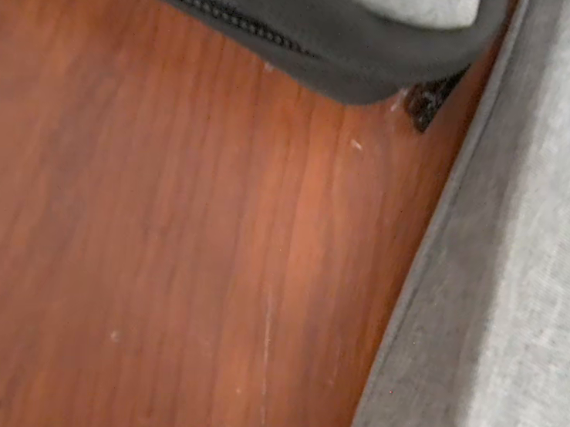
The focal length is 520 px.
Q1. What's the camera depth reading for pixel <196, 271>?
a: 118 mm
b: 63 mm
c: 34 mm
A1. a

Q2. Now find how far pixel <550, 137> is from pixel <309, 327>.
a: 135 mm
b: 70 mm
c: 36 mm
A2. b

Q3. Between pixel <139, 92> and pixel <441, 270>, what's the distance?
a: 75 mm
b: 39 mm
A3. a

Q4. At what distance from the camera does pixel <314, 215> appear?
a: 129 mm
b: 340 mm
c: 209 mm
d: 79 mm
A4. a

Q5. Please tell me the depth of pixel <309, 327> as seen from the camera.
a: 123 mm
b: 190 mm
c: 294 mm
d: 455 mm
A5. a

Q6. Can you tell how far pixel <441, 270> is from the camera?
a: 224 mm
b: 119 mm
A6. b

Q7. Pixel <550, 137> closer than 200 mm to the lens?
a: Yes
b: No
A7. a

